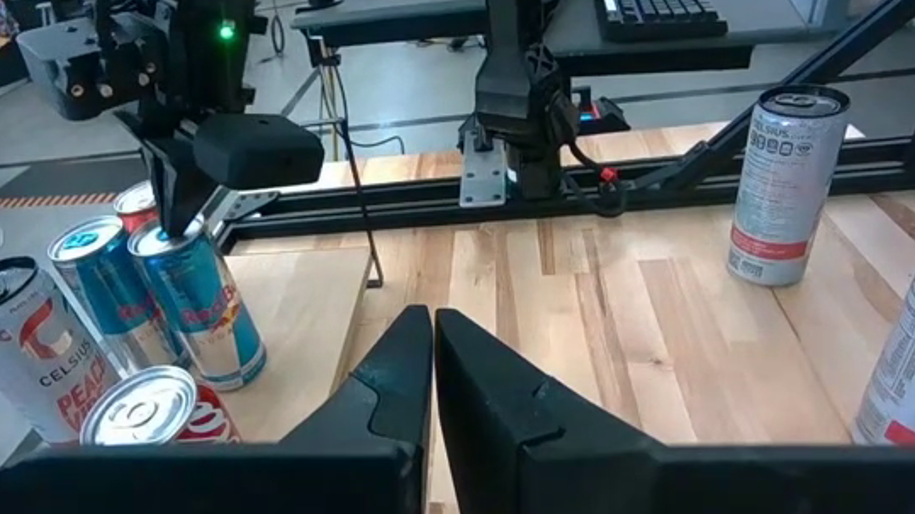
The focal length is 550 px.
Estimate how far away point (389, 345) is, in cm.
8.5
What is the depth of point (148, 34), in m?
0.270
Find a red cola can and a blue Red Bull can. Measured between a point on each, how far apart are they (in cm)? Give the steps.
Red cola can: at (160, 409), depth ≈ 25.2 cm
Blue Red Bull can: at (182, 263), depth ≈ 36.1 cm
Offset in the image plane ≈ 6.8 cm
Depth offset = 36.1 − 25.2 = 10.9 cm
Total distance = √(offset in the image plane² + depth offset²) = √(6.8² + 10.9²) = 12.8 cm
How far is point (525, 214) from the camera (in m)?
0.601
